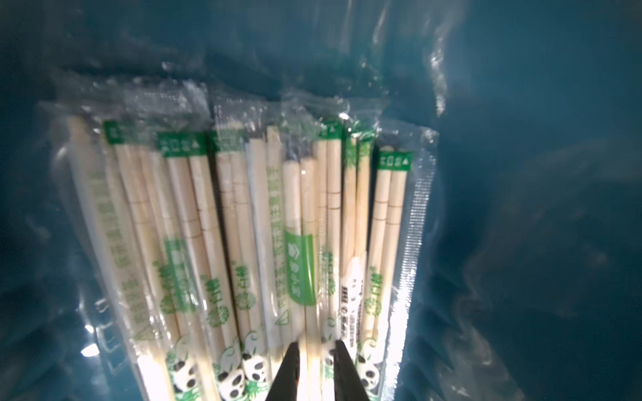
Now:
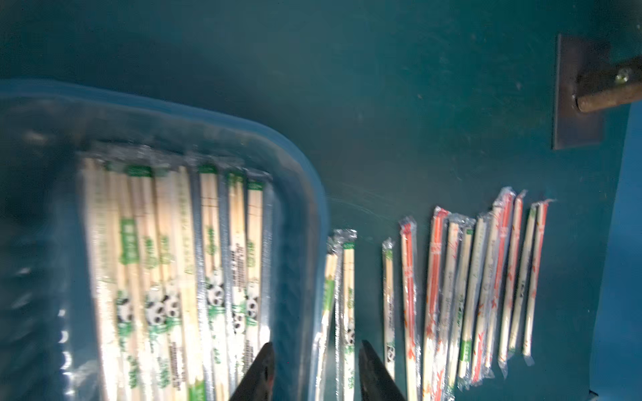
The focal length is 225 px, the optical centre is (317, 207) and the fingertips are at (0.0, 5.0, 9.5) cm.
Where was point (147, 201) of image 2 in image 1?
[205, 206]
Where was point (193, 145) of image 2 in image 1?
[293, 76]
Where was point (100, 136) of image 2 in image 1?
[78, 59]
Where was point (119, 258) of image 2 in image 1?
[161, 304]
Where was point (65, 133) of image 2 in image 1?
[12, 57]
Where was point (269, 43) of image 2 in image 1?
out of view
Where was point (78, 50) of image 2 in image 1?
out of view
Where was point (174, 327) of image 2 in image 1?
[259, 393]
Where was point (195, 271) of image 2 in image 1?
[295, 319]
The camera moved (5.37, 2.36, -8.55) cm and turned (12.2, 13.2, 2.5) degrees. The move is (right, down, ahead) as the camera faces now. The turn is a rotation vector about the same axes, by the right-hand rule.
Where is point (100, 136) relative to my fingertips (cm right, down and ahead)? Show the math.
In image 1: (78, 59)
Lens distortion: small
Without the rotation = (78, 59) rotated by (-12.2, -13.2, -2.5) degrees = (-31, 98)
Disparity in x = -31 − 100 = -131 px
Pixels from centre = -31 − 317 = -348 px
Depth = (focal length × move right − pixels from centre × move ahead) ÷ disparity = (225 × 5.37 − (-348) × (-8.55)) ÷ (-131) = (1208.25 − 2975.4) ÷ (-131) = -1767.15 ÷ (-131) = 13.5 cm
Right of the camera ≈ -13.1 cm
Down from the camera ≈ -4.0 cm
From the fingertips = (right, down, depth) − fingertips = (-13.1, -4.0, 13.5) − (0.0, 5.0, 9.5) = (-13.1, -9.0, 4.0) cm
Between the fingers? no
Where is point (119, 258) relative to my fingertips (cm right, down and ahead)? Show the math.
In image 1: (161, 304)
Lens distortion: small
Without the rotation = (161, 304) rotated by (-12.2, -13.2, -2.5) degrees = (39, 415)
Disparity in y = 415 − 258 = 157 px
Pixels from centre = 415 − 207 = 208 px
Depth = (focal length × move down − pixels from centre × move ahead) ÷ disparity = (225 × 2.36 − 208 × (-8.55)) ÷ 157 = (531 − (-1778.4)) ÷ 157 = 2309.4 ÷ 157 = 14.7 cm
Right of the camera ≈ -13.0 cm
Down from the camera ≈ 3.1 cm
From the fingertips = (right, down, depth) − fingertips = (-13.0, 3.1, 14.7) − (0.0, 5.0, 9.5) = (-13.0, -1.9, 5.2) cm
Between the fingers? no
